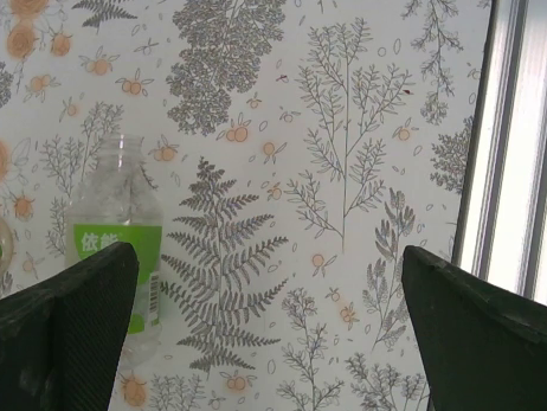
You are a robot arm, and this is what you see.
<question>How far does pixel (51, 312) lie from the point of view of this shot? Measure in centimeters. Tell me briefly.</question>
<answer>The depth of pixel (51, 312) is 9.3 cm.</answer>
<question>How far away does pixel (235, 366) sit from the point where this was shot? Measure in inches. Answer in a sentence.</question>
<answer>Seen from the camera, pixel (235, 366) lies at a depth of 13.4 in.</answer>
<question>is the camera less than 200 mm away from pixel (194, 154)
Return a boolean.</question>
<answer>False</answer>
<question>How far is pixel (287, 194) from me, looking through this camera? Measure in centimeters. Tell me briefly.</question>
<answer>The z-distance from the camera to pixel (287, 194) is 34.0 cm.</answer>
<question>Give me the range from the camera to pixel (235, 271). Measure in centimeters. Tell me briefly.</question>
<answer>Along the camera's viewing axis, pixel (235, 271) is 34.4 cm out.</answer>
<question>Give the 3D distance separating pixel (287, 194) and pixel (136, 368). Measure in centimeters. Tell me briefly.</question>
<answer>The distance from pixel (287, 194) to pixel (136, 368) is 17.6 cm.</answer>
